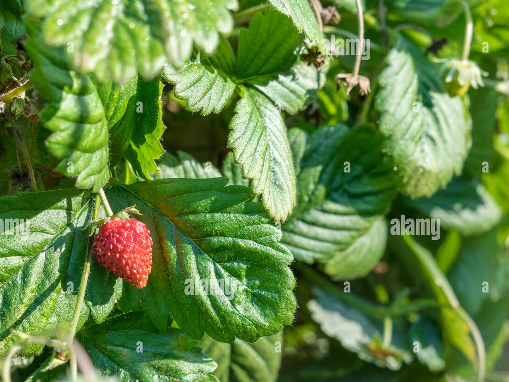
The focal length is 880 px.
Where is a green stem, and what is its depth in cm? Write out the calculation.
Pixel: (83, 280)
Edge pixels: (68, 344), (102, 189)
Apparent span = √((102 - 68)² + (344 - 189)²) = 159 px
Physical span ≈ 3.5 cm
Depth = focal length × physical span / apparent span = 880 × 3.5 / 159 = 19.4 cm
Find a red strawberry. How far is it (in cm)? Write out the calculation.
Pixel: (125, 249)
Edge pixels: (109, 221), (145, 284)
Apparent span = √((145 - 109)² + (284 - 221)²) = 73 px
Physical span ≈ 1.6 cm
Depth = focal length × physical span / apparent span = 880 × 1.6 / 73 = 19.3 cm
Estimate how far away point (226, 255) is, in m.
0.202
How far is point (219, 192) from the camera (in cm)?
20.5
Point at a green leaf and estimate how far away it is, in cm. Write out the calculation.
Pixel: (211, 259)
Edge pixels: (145, 182), (272, 332)
Apparent span = √((272 - 145)² + (332 - 182)²) = 197 px
Physical span ≈ 4.5 cm
Depth = focal length × physical span / apparent span = 880 × 4.5 / 197 = 20.1 cm
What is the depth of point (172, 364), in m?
0.204
